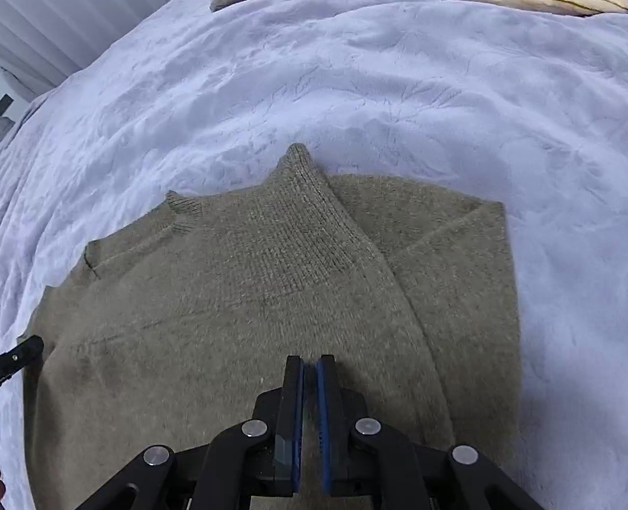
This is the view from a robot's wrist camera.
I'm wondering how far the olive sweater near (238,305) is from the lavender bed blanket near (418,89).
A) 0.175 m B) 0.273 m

A) 0.175 m

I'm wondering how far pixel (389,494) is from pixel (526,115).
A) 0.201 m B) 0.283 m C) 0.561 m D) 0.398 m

A) 0.201 m

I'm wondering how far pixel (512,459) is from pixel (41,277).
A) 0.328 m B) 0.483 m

B) 0.483 m

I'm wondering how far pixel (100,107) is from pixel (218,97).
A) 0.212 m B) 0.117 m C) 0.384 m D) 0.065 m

C) 0.384 m

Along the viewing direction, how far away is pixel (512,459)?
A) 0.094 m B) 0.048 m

A) 0.094 m

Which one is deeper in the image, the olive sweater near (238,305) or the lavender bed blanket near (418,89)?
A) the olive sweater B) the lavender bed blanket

B) the lavender bed blanket

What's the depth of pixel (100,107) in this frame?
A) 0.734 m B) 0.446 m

B) 0.446 m

